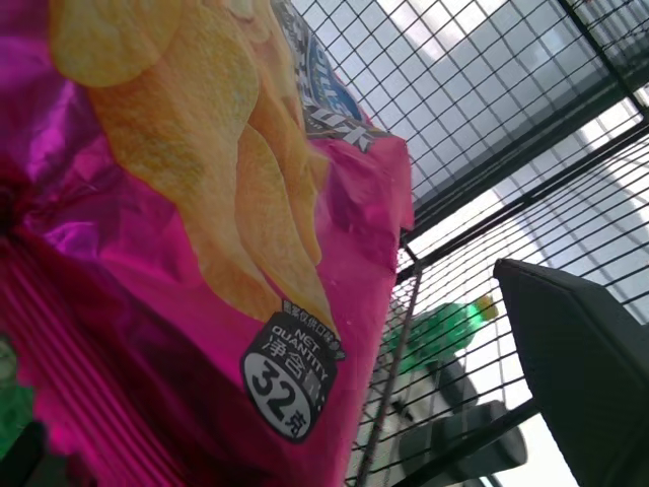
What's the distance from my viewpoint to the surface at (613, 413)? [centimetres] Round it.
Estimated at 6cm.

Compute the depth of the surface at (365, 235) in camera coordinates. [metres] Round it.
I'd say 0.12m.

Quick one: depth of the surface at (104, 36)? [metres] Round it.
About 0.07m from the camera.

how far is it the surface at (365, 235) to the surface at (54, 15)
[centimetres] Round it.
roughly 9cm

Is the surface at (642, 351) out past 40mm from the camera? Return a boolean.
true

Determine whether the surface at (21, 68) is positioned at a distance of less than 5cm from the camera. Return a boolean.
false

